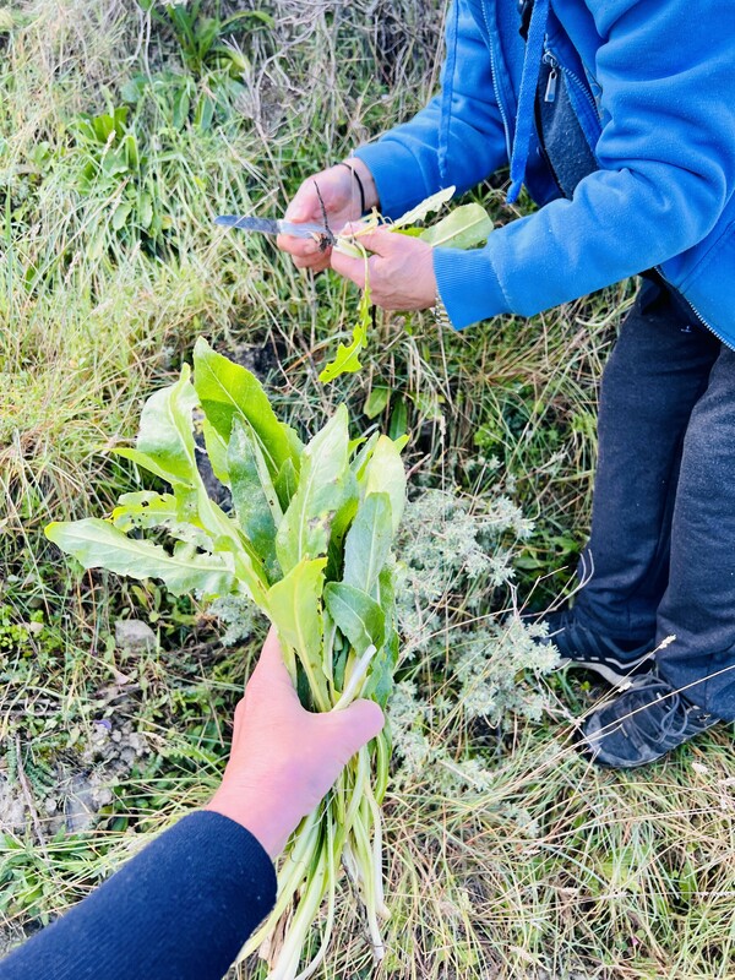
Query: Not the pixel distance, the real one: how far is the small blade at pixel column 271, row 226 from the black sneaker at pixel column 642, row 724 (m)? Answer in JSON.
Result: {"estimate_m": 1.00}
